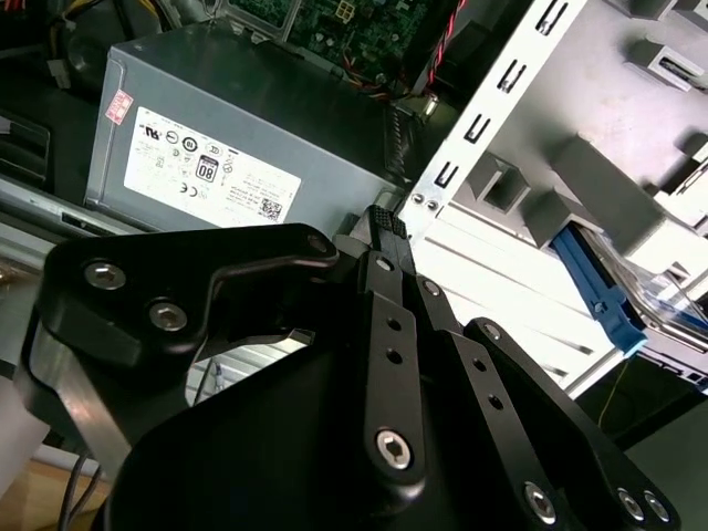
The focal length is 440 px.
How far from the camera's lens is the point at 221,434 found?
0.062 m

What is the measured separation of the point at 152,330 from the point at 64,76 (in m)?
0.339

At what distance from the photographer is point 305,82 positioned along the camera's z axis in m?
0.268

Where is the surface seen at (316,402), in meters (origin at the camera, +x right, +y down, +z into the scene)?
(-0.006, 0.024, 0.076)

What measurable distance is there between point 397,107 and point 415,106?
0.043 feet

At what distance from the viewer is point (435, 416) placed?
0.086 metres

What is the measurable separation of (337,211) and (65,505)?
0.554 meters

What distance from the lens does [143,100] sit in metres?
0.188

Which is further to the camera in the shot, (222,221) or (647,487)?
(222,221)

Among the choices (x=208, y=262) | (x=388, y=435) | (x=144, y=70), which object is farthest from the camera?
(x=144, y=70)

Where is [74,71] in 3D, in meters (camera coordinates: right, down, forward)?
(-0.207, -0.143, 0.322)

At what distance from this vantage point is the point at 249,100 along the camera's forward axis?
0.202 meters

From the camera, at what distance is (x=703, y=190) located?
1.118ft

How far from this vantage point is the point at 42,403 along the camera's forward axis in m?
0.079

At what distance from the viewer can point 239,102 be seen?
0.636ft

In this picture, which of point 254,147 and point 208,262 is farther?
point 254,147

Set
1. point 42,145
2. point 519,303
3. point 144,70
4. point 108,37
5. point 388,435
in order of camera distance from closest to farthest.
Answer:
point 388,435, point 144,70, point 42,145, point 108,37, point 519,303

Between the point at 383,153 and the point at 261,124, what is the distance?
0.069 meters

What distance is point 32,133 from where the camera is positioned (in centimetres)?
20.2

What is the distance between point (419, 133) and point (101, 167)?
0.184 metres

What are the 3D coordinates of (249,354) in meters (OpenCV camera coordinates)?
(-0.117, 0.103, 0.496)

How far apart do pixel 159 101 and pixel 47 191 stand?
8.0 centimetres

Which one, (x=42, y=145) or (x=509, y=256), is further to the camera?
(x=509, y=256)
